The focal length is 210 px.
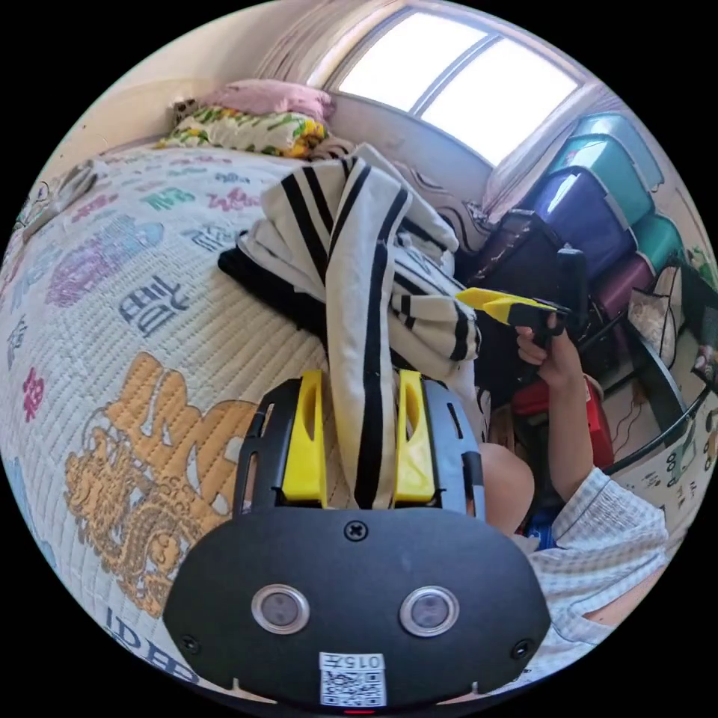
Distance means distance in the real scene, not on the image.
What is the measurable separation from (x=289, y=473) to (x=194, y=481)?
101mm

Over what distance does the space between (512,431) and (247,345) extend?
2.978 feet

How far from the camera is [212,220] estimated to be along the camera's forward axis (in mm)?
223

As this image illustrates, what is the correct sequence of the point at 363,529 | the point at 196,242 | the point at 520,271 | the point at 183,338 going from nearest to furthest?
1. the point at 363,529
2. the point at 183,338
3. the point at 196,242
4. the point at 520,271

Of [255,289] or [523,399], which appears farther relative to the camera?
[523,399]

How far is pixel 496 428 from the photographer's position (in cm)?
75.5

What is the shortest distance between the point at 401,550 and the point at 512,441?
2.831ft

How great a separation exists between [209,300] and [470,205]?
4.463 feet

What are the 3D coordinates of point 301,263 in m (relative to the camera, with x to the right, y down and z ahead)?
(-0.056, -0.090, 0.170)

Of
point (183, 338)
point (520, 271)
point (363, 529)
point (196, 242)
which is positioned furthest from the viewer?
point (520, 271)

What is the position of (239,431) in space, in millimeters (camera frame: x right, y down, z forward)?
(-91, 48, 134)

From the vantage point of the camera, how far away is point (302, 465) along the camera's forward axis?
6.8 cm

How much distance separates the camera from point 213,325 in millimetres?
160

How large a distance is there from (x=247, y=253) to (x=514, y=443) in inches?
37.06

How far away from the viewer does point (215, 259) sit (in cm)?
19.2

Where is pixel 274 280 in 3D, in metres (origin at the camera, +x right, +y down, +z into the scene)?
(-0.089, -0.084, 0.189)

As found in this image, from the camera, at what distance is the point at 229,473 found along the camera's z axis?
0.12 m

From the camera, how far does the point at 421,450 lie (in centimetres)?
7.4

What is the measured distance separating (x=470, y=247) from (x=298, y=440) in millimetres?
1155

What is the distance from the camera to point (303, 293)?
7.56 inches

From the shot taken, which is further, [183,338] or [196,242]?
[196,242]

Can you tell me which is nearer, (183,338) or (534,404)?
(183,338)

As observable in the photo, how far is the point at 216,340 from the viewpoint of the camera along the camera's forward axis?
0.513ft
